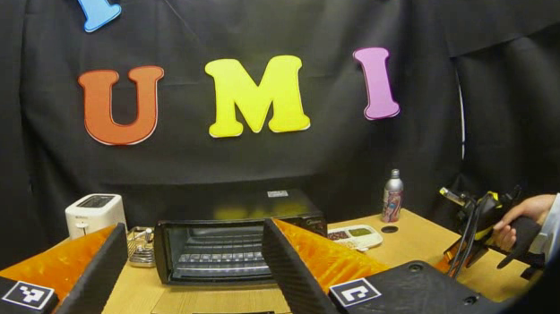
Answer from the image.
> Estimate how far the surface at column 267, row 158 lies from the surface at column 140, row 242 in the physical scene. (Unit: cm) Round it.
46 cm.
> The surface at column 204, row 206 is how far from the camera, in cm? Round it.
57 cm.
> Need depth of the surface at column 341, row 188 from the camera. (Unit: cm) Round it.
95 cm.
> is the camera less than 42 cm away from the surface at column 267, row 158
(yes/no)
No.
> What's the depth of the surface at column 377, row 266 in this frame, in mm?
109 mm.
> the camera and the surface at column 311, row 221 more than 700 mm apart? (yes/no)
No.
